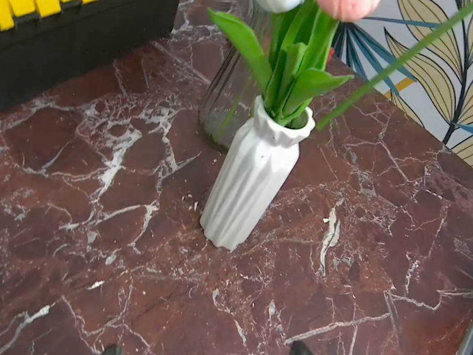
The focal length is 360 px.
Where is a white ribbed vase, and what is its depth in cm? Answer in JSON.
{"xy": [247, 179], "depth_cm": 32.2}
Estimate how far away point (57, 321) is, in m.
0.324
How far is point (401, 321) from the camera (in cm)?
41.8
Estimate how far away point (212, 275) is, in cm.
39.1
